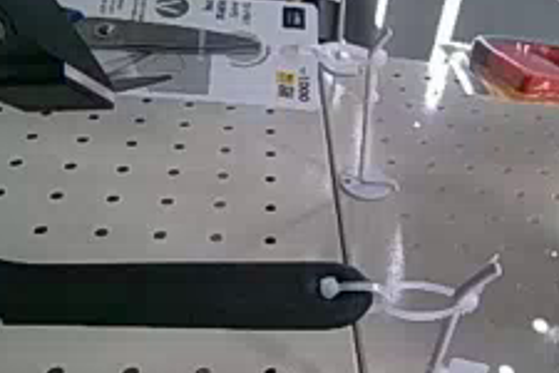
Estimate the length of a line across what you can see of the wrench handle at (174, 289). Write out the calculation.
Actual size ≈ 1.7 cm
Edge pixels: (174, 328), (175, 265)
Apparent size = √((175 − 174)² + (328 − 265)²) = 63 px
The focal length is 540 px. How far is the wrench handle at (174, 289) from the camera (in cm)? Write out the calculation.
Distance = focal length × actual size / apparent size = 540 × 1.7 / 63 = 14.6 cm
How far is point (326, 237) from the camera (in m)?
0.305
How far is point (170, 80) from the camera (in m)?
0.253
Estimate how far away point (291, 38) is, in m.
0.278
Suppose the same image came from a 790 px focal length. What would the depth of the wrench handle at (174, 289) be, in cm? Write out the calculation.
Distance = focal length × actual size / apparent size = 790 × 1.7 / 63 = 21.3 cm
